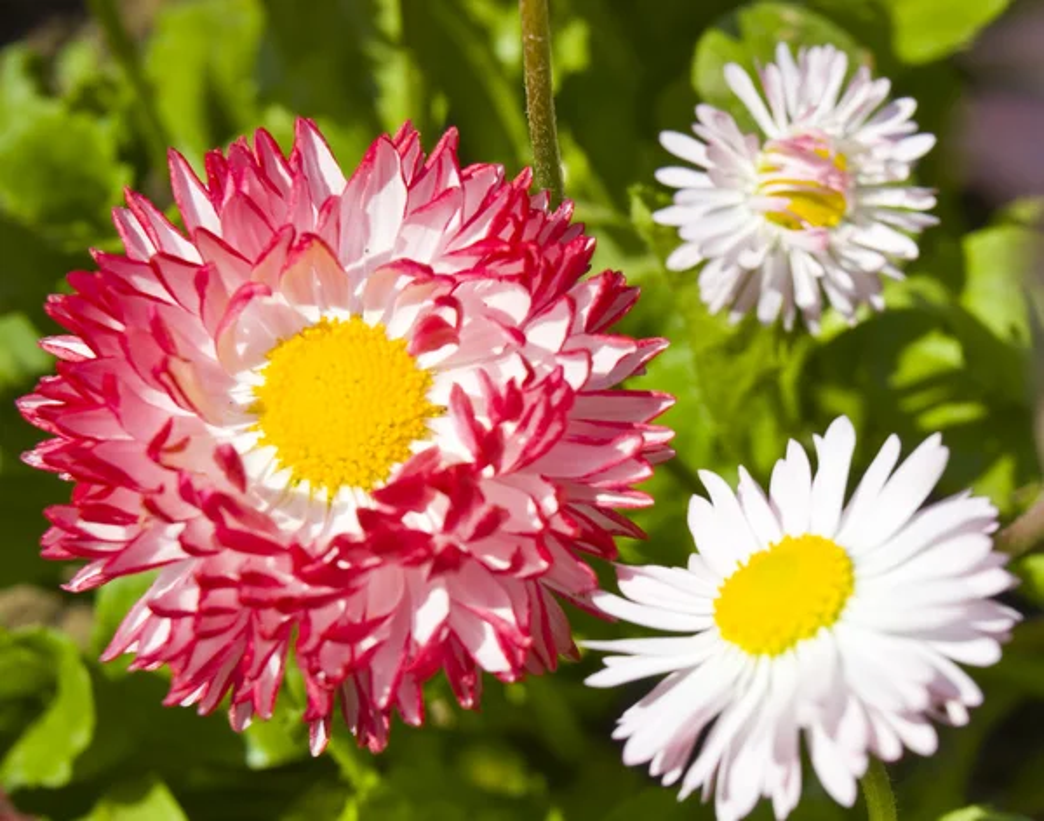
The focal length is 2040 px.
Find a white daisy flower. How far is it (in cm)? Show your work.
Pixel: (797, 190)
Edge pixels: (707, 301), (888, 82)
Apparent size = sqrt((888 - 707)^2 + (301 - 82)^2) = 284 px
Real size: about 2.1 cm
Depth = focal length * real size / apparent size = 2040 * 2.1 / 284 = 15.1 cm
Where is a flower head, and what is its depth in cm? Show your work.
Pixel: (345, 428)
Edge pixels: (37, 465), (663, 397)
Apparent size = sqrt((663 - 37)^2 + (465 - 397)^2) = 630 px
Real size: about 3.8 cm
Depth = focal length * real size / apparent size = 2040 * 3.8 / 630 = 12.3 cm
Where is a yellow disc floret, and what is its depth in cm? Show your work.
Pixel: (341, 404)
Edge pixels: (258, 425), (430, 383)
Apparent size = sqrt((430 - 258)^2 + (425 - 383)^2) = 177 px
Real size: about 1.1 cm
Depth = focal length * real size / apparent size = 2040 * 1.1 / 177 = 12.7 cm
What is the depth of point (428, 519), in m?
0.122
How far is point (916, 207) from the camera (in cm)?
14.7
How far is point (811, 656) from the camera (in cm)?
11.4
